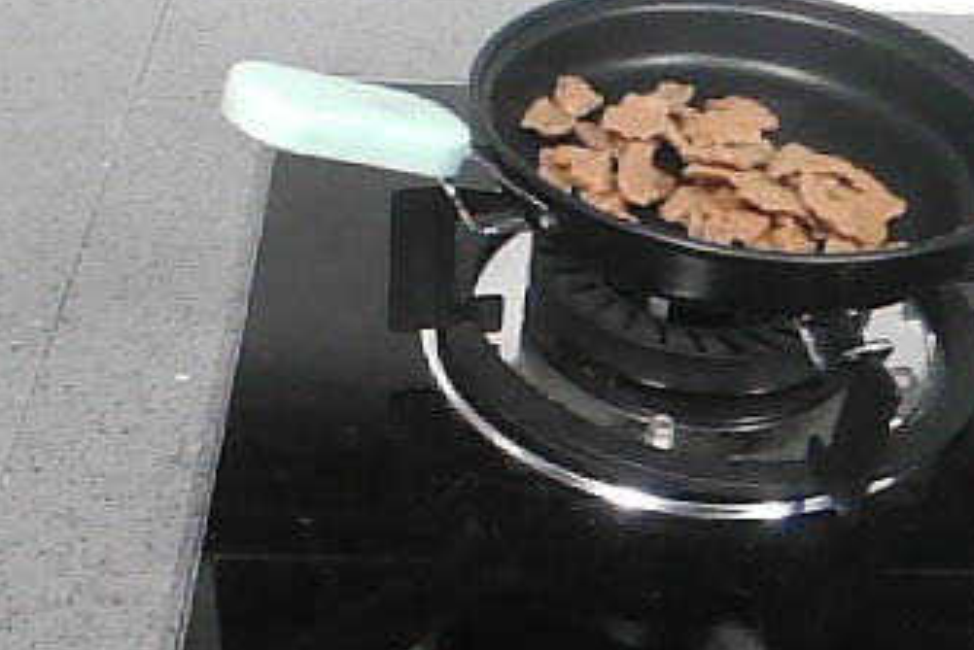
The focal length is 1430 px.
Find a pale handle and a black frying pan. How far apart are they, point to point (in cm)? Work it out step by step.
Pale handle: at (310, 115), depth ≈ 33.9 cm
Black frying pan: at (861, 85), depth ≈ 46.2 cm
Difference across the image ≈ 16.6 cm
Depth difference = 46.2 − 33.9 = 12.3 cm
Straight-line distance = √(difference across the image² + depth difference²) = √(16.6² + 12.3²) = 20.7 cm
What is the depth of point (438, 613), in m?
0.382
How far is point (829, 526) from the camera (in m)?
0.413
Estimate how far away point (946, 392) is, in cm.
44.9
